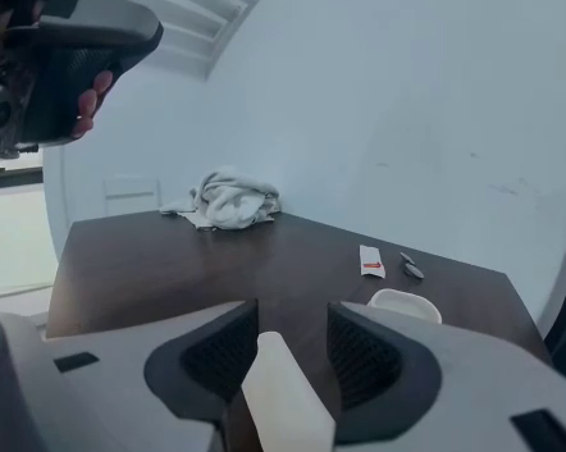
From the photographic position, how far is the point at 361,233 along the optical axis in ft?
2.31

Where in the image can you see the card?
[287, 420]

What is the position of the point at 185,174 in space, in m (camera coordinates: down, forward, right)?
(-0.389, 1.397, -0.770)

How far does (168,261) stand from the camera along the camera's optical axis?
0.42 meters

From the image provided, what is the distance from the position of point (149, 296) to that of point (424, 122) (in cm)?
83.9

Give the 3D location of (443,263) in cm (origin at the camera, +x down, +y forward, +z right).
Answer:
(12.3, 48.5, 48.4)

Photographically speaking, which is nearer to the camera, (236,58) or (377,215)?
(377,215)

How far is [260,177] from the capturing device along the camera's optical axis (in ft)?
3.32

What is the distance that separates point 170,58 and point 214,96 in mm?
479

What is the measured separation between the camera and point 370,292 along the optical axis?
36.5 centimetres

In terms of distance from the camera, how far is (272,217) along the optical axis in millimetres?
847

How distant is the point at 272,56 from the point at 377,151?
0.78m

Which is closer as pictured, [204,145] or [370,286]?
[370,286]

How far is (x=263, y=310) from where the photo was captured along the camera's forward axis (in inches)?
12.18

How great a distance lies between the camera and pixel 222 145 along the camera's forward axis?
3.972 ft

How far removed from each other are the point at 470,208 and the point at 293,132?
74.5 centimetres

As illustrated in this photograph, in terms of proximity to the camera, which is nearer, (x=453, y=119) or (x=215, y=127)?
(x=453, y=119)

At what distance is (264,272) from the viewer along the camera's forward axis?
0.42m
